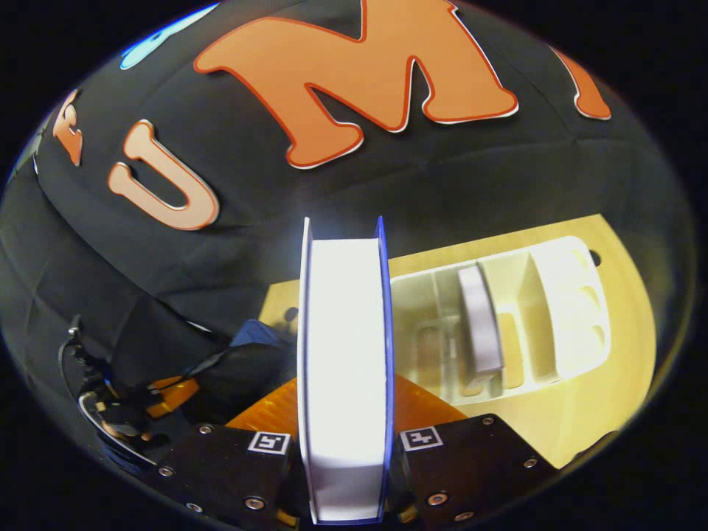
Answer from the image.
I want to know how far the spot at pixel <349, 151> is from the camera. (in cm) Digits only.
33.3
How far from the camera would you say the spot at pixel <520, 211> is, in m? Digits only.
0.422
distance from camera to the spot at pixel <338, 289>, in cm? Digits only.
10.0
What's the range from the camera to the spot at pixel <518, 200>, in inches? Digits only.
15.4
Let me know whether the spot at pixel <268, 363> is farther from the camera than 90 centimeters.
Nope.
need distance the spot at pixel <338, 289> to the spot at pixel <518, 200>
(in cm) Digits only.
49.2
